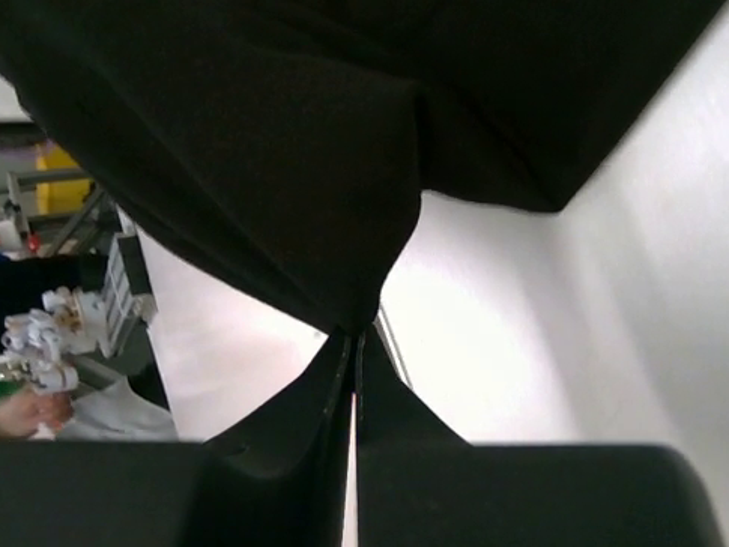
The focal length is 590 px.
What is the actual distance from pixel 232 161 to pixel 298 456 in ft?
0.350

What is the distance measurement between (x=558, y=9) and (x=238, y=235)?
126mm

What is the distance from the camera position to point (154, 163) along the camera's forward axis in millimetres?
184

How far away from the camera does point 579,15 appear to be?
0.603 feet

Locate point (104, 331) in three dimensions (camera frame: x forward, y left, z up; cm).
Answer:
(107.2, 46.8, -10.4)

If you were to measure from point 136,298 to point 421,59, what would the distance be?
684 mm

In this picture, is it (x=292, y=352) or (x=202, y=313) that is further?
(x=202, y=313)

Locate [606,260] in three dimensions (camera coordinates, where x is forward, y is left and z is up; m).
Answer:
(0.206, -0.086, 0.005)

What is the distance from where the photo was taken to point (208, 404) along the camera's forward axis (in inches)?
27.10

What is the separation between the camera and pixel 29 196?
9.864 feet

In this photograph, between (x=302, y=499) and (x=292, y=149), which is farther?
(x=292, y=149)

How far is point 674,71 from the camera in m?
0.170

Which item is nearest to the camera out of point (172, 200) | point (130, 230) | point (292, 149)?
point (292, 149)

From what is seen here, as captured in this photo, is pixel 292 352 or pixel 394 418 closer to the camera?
pixel 394 418

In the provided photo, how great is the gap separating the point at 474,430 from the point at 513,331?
65 millimetres

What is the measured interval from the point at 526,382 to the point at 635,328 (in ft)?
0.204

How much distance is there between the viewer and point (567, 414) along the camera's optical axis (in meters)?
0.236

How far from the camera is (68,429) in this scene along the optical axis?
45.54 inches

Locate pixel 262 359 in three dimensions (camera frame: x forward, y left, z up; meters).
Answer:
(0.503, 0.086, -0.073)

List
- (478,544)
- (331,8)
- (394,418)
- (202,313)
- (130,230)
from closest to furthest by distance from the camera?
(478,544) < (394,418) < (331,8) < (202,313) < (130,230)

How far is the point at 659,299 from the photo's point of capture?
0.192 metres

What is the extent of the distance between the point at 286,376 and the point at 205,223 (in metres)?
0.307

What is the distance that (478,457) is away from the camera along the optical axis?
0.033m
